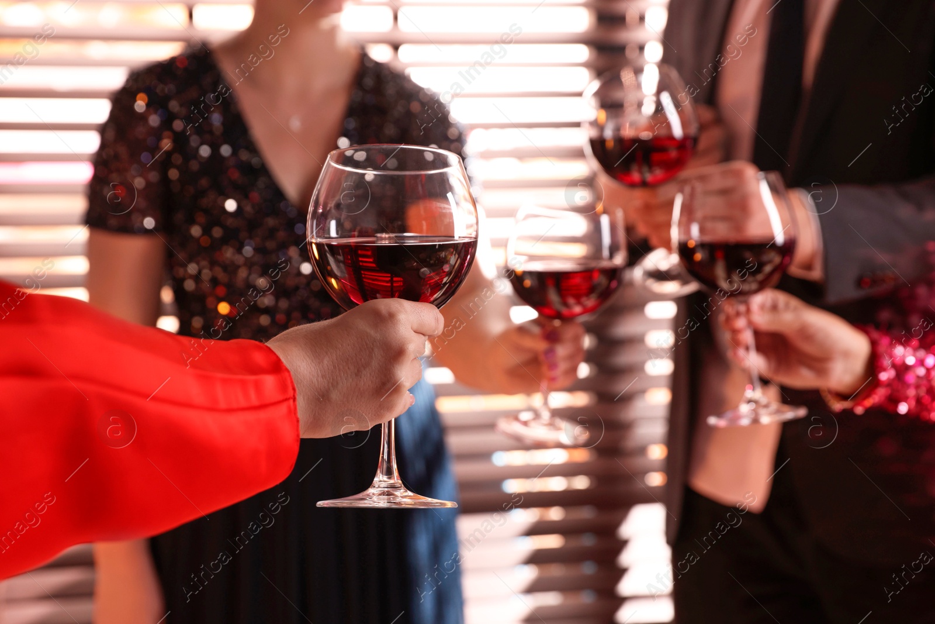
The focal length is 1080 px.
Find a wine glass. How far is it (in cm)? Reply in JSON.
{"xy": [392, 252], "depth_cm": 65.2}
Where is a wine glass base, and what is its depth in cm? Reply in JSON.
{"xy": [386, 500], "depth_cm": 64.7}
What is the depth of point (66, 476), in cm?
54.9
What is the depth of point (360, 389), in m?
0.623
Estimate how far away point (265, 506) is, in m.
0.954
